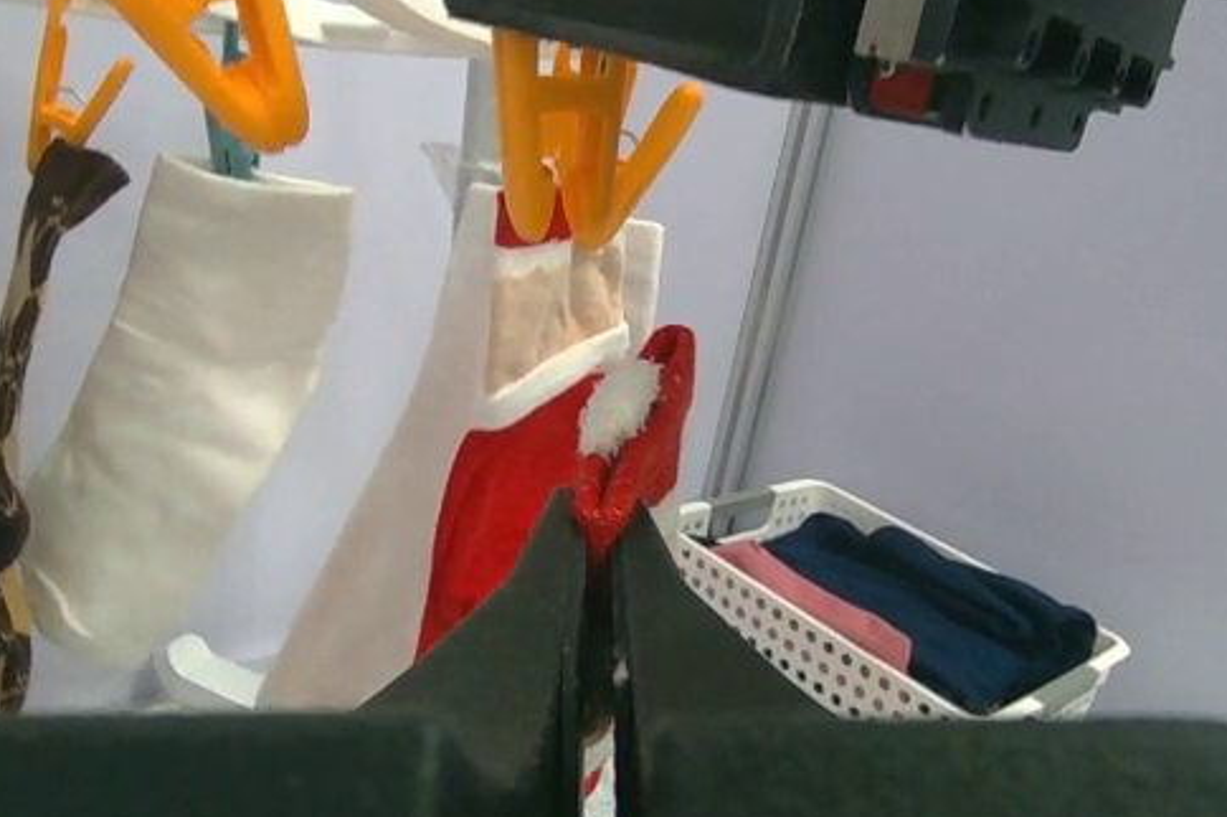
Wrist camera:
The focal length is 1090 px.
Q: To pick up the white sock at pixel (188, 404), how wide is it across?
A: About 8.4 cm
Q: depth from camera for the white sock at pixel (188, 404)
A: About 45.3 cm
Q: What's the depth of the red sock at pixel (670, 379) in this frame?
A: About 16.0 cm
